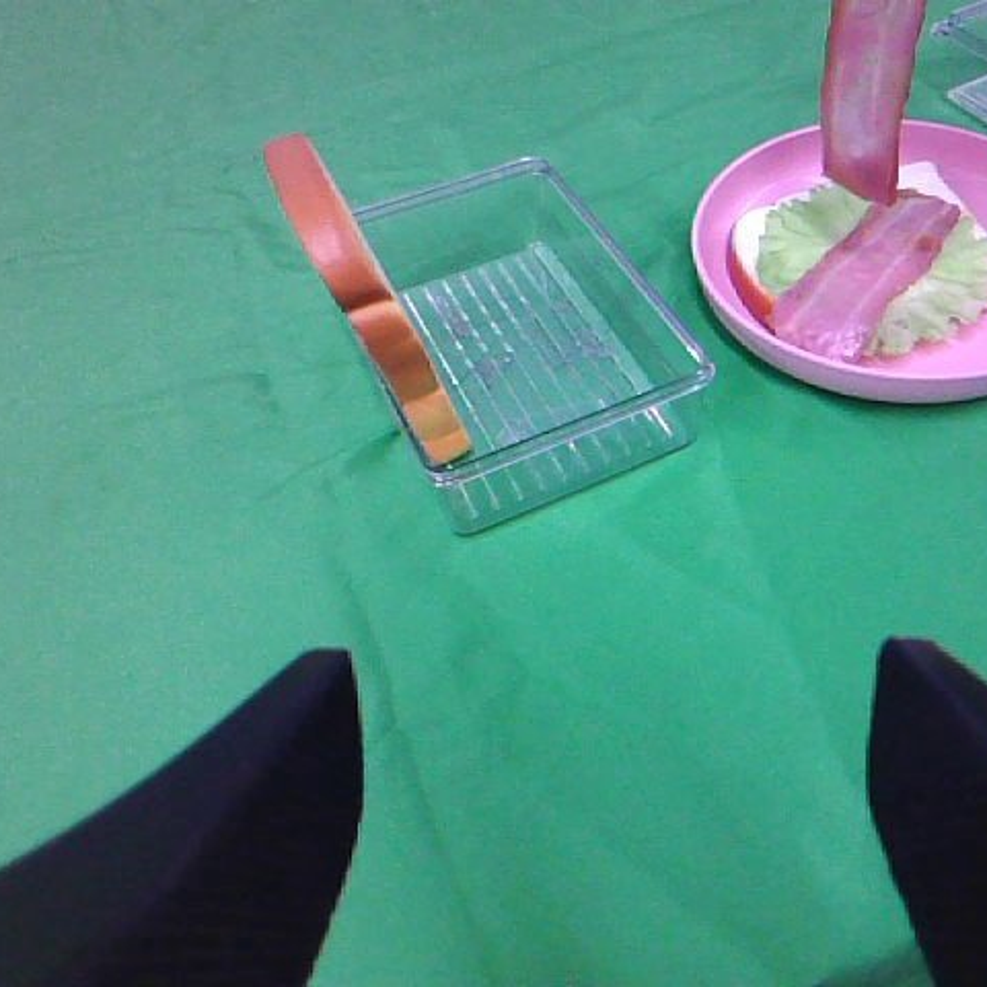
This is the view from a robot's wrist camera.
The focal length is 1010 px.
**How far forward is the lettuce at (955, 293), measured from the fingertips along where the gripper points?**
Around 384 millimetres.

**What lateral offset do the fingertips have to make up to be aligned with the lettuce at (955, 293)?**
Right 172 millimetres.

